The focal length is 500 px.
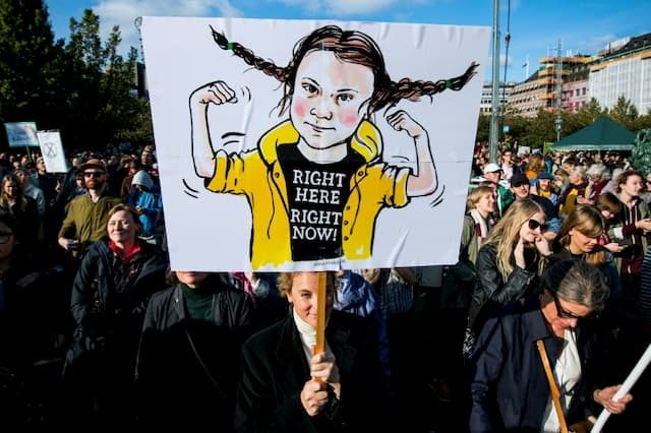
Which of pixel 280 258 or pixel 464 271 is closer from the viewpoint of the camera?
pixel 280 258

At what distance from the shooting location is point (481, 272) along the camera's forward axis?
384 centimetres

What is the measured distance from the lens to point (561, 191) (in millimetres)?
9922

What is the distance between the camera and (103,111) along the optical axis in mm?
29891

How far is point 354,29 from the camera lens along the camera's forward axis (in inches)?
72.8

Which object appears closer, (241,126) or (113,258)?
(241,126)

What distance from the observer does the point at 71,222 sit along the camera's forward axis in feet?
18.6

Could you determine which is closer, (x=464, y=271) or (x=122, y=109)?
(x=464, y=271)

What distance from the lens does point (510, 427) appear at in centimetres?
250

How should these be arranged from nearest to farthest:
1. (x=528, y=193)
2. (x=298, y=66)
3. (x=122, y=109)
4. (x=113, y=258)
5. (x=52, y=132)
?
1. (x=298, y=66)
2. (x=113, y=258)
3. (x=528, y=193)
4. (x=52, y=132)
5. (x=122, y=109)

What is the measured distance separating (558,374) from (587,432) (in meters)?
0.31

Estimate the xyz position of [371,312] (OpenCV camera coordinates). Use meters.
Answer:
(0.30, 0.63, 3.29)

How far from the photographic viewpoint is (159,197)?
7.18m

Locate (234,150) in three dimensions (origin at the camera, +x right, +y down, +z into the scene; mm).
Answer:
(-343, -247, 1902)

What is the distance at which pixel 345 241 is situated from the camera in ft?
6.81

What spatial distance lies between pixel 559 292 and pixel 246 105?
1784 mm

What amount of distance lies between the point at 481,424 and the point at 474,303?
148cm

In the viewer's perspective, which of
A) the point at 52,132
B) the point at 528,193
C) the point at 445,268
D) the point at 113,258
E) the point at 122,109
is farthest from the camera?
the point at 122,109

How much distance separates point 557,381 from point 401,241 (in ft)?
4.03

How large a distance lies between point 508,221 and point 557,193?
725 cm

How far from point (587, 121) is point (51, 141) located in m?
55.8

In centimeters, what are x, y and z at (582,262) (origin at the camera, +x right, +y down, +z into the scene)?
(132, 24, 259)

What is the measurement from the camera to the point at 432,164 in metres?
2.06
